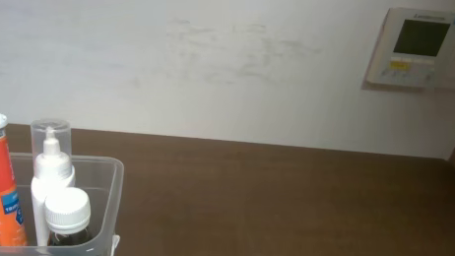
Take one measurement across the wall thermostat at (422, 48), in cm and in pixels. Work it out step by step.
True size ≈ 13.3 cm
Endpoints: (377, 44), (452, 51)
Size in pixels = √((452 − 377)² + (51 − 44)²) = 75 px
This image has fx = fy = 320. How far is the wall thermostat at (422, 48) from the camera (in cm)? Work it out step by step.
Distance from the camera = focal length × true size / size in pixels = 320 × 13.3 / 75 = 56.7 cm
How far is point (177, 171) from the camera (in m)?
0.500
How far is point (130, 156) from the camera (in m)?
0.533
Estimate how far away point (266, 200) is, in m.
0.453
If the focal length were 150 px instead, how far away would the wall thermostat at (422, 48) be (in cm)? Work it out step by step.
Distance from the camera = focal length × true size / size in pixels = 150 × 13.3 / 75 = 26.6 cm
